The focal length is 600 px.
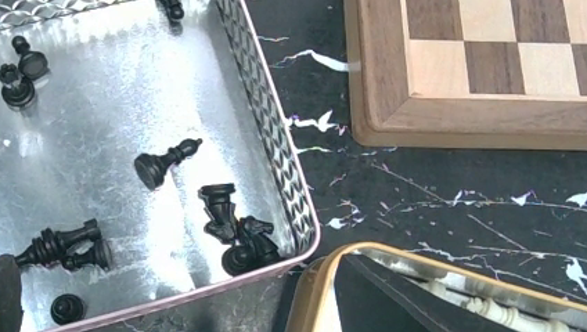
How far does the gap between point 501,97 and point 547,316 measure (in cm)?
11.3

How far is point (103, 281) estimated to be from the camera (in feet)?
0.941

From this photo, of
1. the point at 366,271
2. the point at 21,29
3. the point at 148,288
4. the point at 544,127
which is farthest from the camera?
the point at 544,127

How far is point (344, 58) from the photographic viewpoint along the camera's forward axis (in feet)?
1.170

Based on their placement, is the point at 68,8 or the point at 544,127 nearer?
the point at 68,8

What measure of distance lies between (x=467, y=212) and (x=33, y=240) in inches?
9.02

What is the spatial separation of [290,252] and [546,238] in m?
0.143

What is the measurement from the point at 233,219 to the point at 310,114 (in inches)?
3.09

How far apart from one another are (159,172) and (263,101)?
0.064 meters

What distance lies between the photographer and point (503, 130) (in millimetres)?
337

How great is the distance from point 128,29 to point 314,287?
17.6cm

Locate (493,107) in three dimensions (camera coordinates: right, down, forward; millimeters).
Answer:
(102, -30, 337)

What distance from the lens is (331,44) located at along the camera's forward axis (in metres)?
0.358

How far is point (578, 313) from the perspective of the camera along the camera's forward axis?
287 millimetres

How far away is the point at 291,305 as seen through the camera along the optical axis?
12.16 inches

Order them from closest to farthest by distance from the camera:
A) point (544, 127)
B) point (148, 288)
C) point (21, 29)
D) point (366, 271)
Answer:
point (366, 271)
point (148, 288)
point (21, 29)
point (544, 127)

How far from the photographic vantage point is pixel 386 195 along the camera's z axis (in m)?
0.338

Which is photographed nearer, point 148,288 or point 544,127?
point 148,288

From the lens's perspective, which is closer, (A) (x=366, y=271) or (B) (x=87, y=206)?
(A) (x=366, y=271)

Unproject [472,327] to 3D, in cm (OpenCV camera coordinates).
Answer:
(2.8, 2.6, 10.0)

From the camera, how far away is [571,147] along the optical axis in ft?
1.190

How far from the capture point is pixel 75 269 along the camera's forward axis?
0.929ft

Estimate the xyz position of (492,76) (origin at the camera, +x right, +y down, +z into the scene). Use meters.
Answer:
(0.103, -0.047, 0.342)
